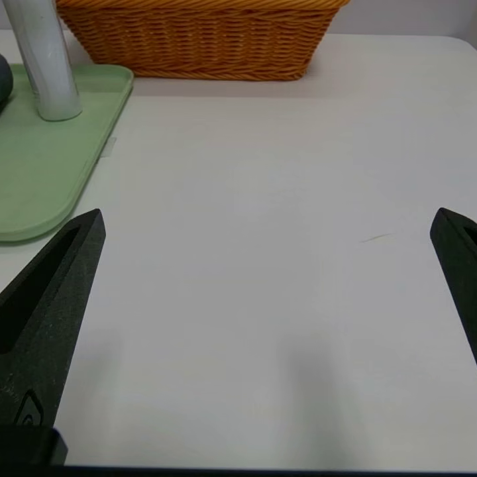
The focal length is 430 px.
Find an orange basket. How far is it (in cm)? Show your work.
Location: (174, 38)
Edge pixels: (77, 40), (320, 40)
Apparent size = 320 - 77 = 243 px
Real size ≈ 24.3 cm
Distance from the camera = focal length * real size / apparent size = 430 * 24.3 / 243 = 43.0 cm
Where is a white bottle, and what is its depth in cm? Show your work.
Location: (65, 103)
Edge pixels: (24, 63), (65, 50)
Apparent size = sqrt((65 - 24)^2 + (63 - 50)^2) = 43 px
Real size ≈ 3.5 cm
Distance from the camera = focal length * real size / apparent size = 430 * 3.5 / 43 = 35.0 cm
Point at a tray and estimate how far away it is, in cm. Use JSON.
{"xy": [3, 194], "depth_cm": 30.4}
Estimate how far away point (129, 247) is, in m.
0.27
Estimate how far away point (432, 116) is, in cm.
40.1
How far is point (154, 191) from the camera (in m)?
0.31
